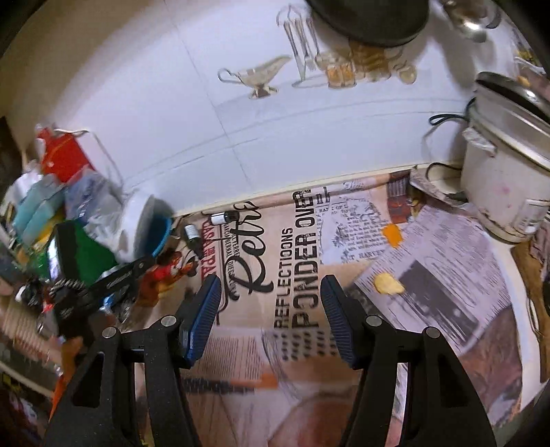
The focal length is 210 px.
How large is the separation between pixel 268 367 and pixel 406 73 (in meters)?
0.543

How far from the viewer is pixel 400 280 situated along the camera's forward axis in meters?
0.278

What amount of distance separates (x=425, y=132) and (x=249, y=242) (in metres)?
0.449

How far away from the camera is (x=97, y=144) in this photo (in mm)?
399

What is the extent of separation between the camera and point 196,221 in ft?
1.676

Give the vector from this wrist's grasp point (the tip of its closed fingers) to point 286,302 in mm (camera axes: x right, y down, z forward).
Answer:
(26, 80, 185)

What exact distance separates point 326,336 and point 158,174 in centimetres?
52.1

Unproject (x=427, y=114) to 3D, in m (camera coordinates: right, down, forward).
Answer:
(0.325, -0.231, 0.294)

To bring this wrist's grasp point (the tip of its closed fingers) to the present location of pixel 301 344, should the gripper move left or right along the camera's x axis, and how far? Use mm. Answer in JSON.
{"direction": "right", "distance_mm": 45}

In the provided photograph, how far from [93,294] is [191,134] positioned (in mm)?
364

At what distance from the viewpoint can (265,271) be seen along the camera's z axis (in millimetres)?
363

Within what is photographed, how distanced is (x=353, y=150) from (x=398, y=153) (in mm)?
107

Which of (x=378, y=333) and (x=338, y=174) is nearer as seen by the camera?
(x=378, y=333)

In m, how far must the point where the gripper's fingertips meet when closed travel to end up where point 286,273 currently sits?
0.227

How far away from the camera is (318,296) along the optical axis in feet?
1.006

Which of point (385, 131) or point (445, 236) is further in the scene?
point (385, 131)

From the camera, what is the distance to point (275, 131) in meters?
0.388

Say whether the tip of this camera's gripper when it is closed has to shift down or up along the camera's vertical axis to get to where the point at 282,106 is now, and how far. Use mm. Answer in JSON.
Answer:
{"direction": "up", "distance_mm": 262}

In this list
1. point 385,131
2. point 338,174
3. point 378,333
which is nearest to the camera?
point 378,333

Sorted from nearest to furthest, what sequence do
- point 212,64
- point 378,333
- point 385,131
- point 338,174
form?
point 378,333 < point 212,64 < point 385,131 < point 338,174

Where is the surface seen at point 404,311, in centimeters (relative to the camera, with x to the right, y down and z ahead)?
(19.7, 12.3, 24.4)

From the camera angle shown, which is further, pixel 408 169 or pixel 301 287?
pixel 408 169

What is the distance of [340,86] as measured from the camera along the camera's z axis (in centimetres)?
30.2

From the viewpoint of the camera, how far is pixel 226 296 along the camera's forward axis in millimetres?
348

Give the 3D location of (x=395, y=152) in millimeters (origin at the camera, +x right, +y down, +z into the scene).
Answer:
(272, -162, 376)

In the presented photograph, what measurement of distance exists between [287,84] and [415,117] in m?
0.267

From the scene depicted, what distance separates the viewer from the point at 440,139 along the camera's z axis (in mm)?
322
